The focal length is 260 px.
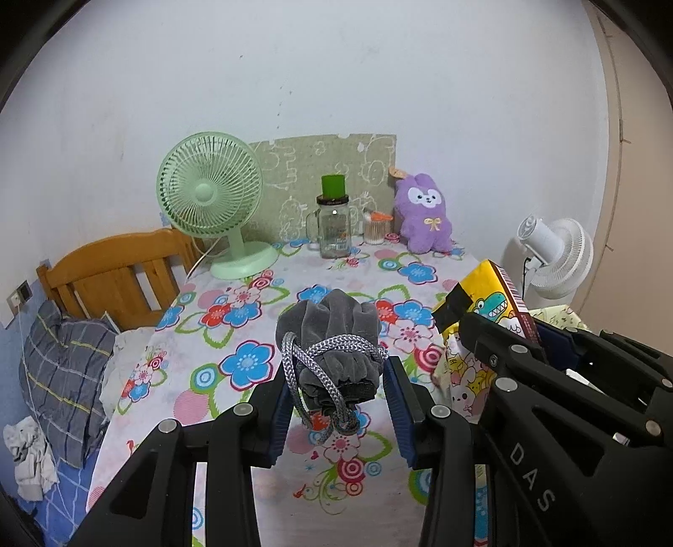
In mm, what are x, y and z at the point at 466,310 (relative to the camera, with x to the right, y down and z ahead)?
(69, 9, 128)

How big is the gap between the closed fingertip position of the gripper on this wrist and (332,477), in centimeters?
17.1

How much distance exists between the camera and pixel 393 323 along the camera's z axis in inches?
15.89

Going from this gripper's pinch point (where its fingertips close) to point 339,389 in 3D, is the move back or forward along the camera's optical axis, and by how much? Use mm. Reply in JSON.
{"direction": "back", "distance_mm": 31}

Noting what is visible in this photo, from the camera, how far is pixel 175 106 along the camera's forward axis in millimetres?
447

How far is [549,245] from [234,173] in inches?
33.81

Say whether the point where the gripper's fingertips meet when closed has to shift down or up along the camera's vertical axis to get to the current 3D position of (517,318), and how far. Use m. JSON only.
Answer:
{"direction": "up", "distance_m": 0.024}

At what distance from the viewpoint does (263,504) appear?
18.5 centimetres

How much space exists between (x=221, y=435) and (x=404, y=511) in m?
0.221

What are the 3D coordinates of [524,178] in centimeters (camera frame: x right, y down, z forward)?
(63.5, -39.6, 65.3)

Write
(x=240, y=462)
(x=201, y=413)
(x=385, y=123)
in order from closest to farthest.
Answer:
(x=240, y=462), (x=201, y=413), (x=385, y=123)

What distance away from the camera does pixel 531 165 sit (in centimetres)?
62.6

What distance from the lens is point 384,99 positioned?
523 millimetres

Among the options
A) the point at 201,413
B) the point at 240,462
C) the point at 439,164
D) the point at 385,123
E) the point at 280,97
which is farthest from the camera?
the point at 439,164

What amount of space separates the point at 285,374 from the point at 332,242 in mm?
506

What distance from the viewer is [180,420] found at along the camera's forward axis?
10.25 inches

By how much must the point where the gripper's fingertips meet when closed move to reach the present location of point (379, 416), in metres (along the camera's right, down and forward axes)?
(0.046, 0.105, 0.141)

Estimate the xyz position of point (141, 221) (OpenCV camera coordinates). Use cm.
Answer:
(-61.2, -22.4, 60.5)

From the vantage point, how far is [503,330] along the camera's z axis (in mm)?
96

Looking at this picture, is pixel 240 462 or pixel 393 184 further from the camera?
pixel 393 184

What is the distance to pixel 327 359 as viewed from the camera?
0.333 ft

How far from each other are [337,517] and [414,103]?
0.824 m

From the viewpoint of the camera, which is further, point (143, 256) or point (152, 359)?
point (143, 256)

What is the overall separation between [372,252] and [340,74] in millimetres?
477

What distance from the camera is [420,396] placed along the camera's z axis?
0.284 ft

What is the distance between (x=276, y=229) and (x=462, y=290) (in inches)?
25.13

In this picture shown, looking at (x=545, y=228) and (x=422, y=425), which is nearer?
(x=422, y=425)
